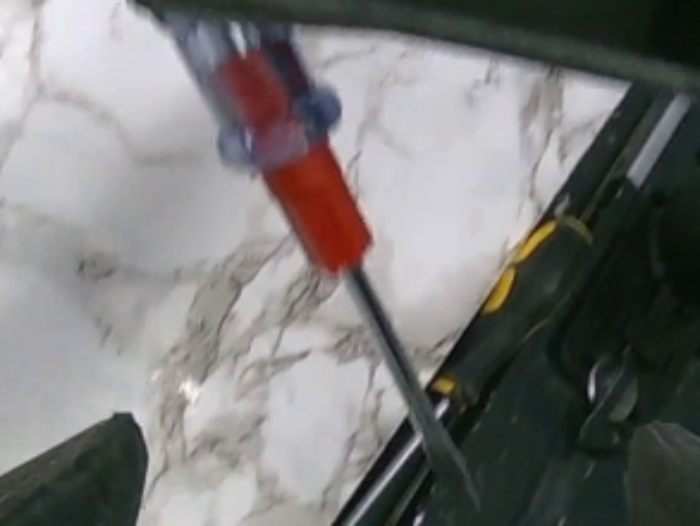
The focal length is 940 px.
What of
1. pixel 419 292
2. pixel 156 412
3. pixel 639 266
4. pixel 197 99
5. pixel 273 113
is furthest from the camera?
pixel 639 266

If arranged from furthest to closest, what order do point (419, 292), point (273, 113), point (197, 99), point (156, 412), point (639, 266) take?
point (639, 266)
point (419, 292)
point (197, 99)
point (156, 412)
point (273, 113)

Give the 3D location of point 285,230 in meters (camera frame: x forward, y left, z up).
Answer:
(0.351, 0.023, 0.011)

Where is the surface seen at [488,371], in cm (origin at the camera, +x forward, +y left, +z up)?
(38.6, -5.8, -4.6)

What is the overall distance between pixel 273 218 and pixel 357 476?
101 millimetres

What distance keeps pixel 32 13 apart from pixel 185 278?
98 millimetres

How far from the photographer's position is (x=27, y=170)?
306 mm

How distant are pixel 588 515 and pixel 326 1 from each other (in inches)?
13.05

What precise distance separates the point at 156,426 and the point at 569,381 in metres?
0.189

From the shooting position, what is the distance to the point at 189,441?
0.317 metres

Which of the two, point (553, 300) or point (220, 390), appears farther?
point (553, 300)

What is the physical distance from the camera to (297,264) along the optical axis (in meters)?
0.351

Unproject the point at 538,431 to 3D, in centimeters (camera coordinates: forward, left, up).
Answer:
(39.8, -8.2, -7.3)

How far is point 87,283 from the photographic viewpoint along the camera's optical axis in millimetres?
309

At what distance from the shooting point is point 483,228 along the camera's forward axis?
0.402 metres

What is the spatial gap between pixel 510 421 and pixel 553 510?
44 mm

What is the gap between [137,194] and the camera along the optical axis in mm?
323

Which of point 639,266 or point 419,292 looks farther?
point 639,266

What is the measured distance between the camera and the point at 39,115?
311mm

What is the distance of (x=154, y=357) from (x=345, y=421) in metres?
0.077

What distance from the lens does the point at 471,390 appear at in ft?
1.244

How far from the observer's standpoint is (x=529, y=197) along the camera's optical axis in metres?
0.420

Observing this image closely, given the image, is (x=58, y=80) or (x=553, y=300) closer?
(x=58, y=80)
